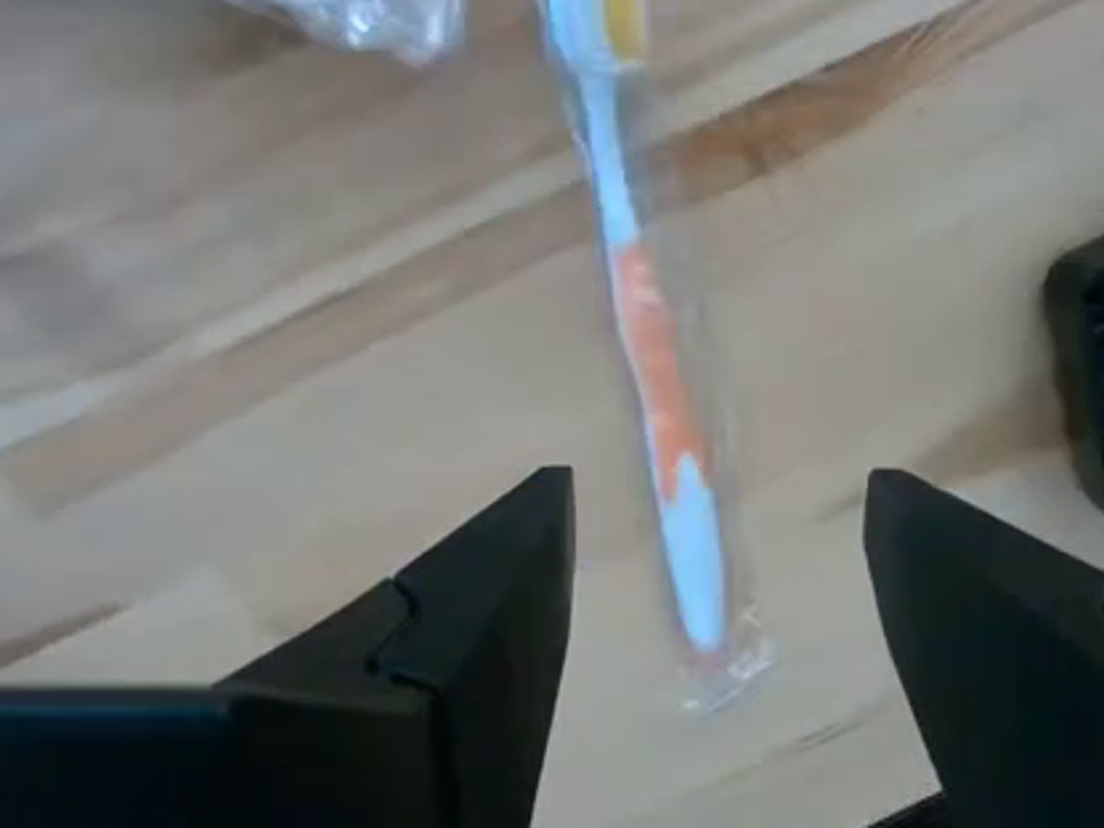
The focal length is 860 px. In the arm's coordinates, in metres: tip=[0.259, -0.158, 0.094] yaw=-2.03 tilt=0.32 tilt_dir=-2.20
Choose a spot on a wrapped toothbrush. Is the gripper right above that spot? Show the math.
Wrapped toothbrush: pixel (640, 325)
Going straight down, the gripper lands at: (567, 303)
Offset right in the picture ~ 0.015 m
Offset up in the picture ~ -0.006 m
Picture right, in the arm's axes = (cos(yaw), sin(yaw)) = (cos(-2.03), sin(-2.03)) = (-0.443, -0.896)
Picture up, in the arm's axes = (-sin(yaw), cos(yaw)) = (0.896, -0.443)
Move = offset right * picture right + offset up * picture up = 0.015 * (-0.443, -0.896) + (-0.006) * (0.896, -0.443) = (-0.012, -0.011) m
Target = tip + move = (0.259, -0.158) + (-0.012, -0.011) = (0.247, -0.169) m
Length of the move = sqrt((-0.012)**2 + (-0.011)**2) = 0.016 m
Lined up (within 0.02 m)? 0.016 < 0.02, so yes
